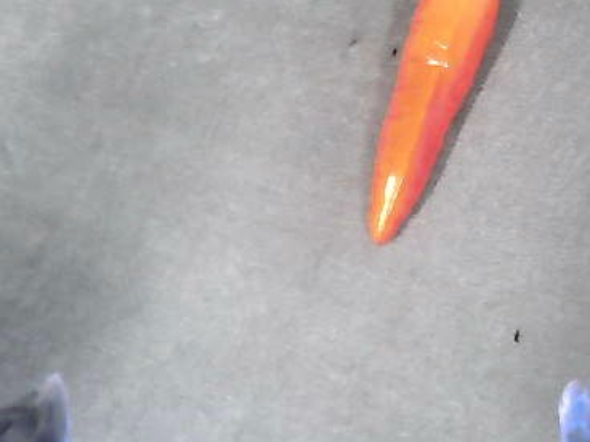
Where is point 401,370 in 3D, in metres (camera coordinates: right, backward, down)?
(0.051, -0.338, 0.071)

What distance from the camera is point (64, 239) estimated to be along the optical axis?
0.404m

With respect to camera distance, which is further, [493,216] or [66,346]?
[66,346]

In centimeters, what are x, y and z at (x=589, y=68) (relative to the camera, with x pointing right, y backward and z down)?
(14.8, -36.5, -7.7)

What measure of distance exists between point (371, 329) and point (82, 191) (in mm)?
182

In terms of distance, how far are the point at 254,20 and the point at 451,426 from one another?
0.249 metres

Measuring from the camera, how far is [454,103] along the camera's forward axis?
35.7 cm

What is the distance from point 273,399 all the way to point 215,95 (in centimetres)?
17.3

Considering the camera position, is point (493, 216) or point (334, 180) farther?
point (334, 180)

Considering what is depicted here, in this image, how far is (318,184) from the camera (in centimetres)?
38.0

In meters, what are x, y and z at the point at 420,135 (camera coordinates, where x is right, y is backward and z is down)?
(0.061, -0.349, -0.041)

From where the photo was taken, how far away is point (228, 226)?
383 mm

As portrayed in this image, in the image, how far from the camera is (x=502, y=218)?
351 millimetres

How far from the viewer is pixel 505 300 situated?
337mm

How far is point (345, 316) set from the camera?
0.353m

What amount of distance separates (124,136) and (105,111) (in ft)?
0.072

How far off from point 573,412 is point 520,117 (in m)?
0.258

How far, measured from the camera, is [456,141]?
1.212 ft

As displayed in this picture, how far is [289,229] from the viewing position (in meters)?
0.375

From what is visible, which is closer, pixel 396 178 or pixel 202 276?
pixel 396 178

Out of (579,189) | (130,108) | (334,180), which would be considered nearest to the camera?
(579,189)

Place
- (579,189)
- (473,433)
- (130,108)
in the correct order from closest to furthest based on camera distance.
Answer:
(473,433) < (579,189) < (130,108)

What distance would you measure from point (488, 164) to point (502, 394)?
0.115 m
